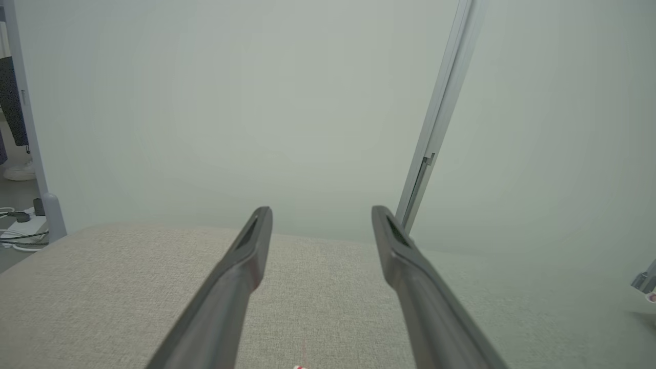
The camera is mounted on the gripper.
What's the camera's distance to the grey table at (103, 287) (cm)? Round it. Its depth is about 27 cm.
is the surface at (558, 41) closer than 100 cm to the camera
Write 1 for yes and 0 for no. 1
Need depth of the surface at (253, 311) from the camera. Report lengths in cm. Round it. 27 cm or so.
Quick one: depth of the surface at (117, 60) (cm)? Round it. It's about 55 cm away.
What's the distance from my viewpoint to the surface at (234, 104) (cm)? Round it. The depth is 61 cm.
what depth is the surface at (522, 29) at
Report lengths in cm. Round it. Around 59 cm.
